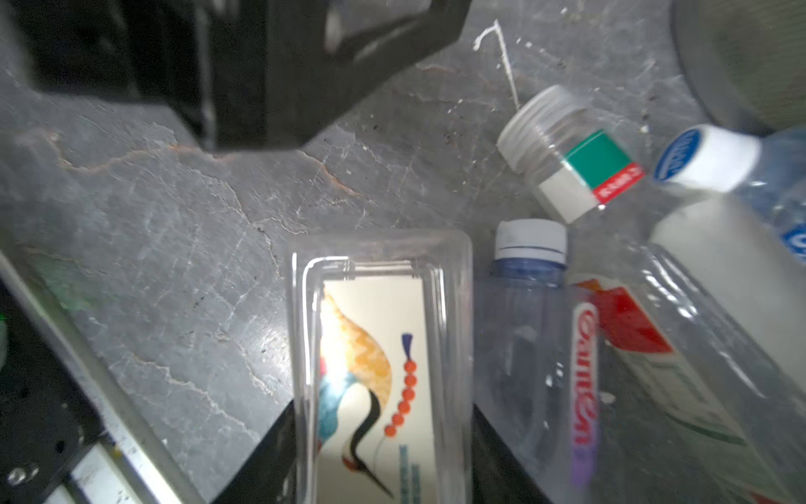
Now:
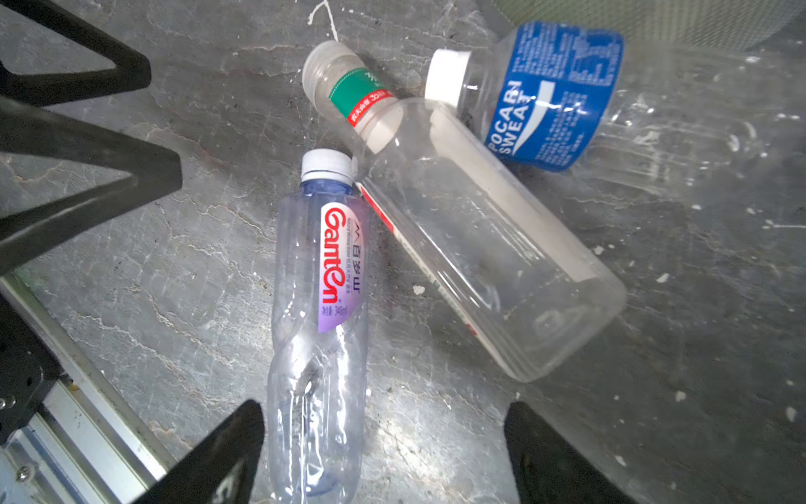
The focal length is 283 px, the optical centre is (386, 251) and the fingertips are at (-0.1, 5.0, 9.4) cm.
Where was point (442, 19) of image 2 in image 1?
[640, 77]
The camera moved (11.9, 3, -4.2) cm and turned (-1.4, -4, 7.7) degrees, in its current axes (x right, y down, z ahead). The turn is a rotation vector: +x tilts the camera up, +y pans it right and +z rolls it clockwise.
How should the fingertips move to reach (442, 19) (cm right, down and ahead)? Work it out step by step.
Same point in image 1: (640, 77)
Lens distortion: small
Without the rotation = (640, 77) rotated by (1.4, 4, -7.7) degrees = (654, 18)
Disparity in x = 654 - 442 = 212 px
Pixels from centre = 654 - 386 = 268 px
Depth = (focal length * move right - pixels from centre * move ahead) / disparity = (283 * 11.9 - 268 * (-4.2)) / 212 = (3367.7 - (-1125.6)) / 212 = 4493.3 / 212 = 21.2 cm
Right of the camera ≈ 4.3 cm
Down from the camera ≈ -16.4 cm
From the fingertips = (right, down, depth) - fingertips = (4.3, -16.4, 21.2) - (-0.1, 5.0, 9.4) = (4.4, -21.4, 11.8) cm
Between the fingers? no
